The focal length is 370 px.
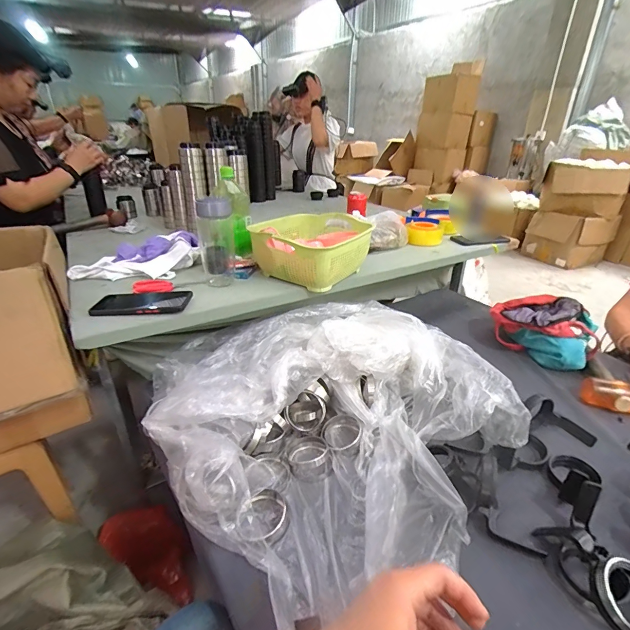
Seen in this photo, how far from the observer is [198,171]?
1078mm

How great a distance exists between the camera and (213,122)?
2.12 metres

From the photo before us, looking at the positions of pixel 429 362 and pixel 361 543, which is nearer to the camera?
pixel 361 543

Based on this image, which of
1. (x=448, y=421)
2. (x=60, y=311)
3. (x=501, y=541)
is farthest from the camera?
(x=60, y=311)

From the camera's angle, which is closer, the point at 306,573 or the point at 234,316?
the point at 306,573

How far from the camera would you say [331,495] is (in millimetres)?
536

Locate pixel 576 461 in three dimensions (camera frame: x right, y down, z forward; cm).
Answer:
(40.8, 22.9, 57.2)

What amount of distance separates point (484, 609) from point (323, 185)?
95.83 inches

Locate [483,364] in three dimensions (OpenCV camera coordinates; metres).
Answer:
(0.253, 0.074, 0.551)

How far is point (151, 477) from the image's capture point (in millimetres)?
931

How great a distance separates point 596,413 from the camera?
70.2cm

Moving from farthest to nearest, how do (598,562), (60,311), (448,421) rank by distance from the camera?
(60,311)
(448,421)
(598,562)

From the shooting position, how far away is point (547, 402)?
66.8 centimetres

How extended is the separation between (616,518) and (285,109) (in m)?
2.53

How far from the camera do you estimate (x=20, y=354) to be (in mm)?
579

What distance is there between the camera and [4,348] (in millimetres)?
566

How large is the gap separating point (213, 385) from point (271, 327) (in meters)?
0.16

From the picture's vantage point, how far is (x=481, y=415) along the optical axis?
531 millimetres

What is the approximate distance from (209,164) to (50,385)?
75.9 centimetres

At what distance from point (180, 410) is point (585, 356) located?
0.83 metres

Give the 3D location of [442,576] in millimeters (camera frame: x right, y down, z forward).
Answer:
(96, 198, 277)

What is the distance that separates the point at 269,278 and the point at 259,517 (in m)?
0.48
